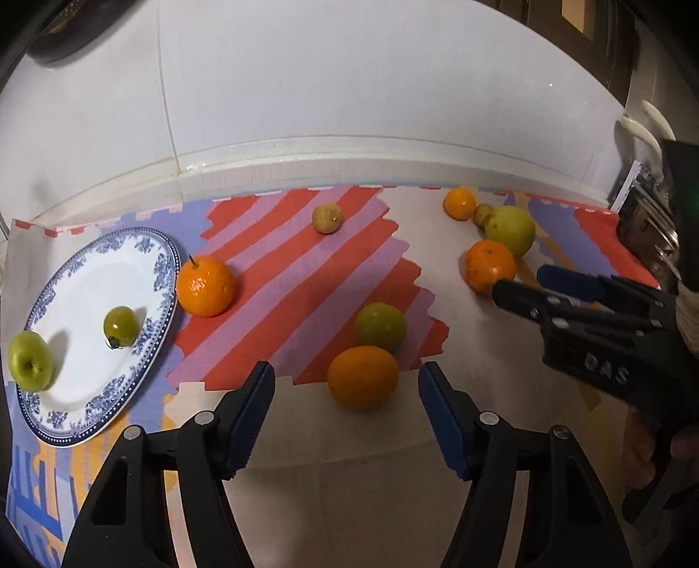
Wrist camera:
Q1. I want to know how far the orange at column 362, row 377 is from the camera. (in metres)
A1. 0.121 metres

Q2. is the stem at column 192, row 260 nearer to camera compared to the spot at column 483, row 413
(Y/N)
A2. N

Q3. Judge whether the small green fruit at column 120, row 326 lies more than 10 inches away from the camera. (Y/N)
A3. N

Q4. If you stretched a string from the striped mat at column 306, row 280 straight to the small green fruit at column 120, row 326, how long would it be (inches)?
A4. 5.4 inches

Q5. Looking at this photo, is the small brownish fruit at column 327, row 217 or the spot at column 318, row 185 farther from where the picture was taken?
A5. the spot at column 318, row 185

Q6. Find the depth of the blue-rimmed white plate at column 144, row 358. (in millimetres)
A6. 127 millimetres

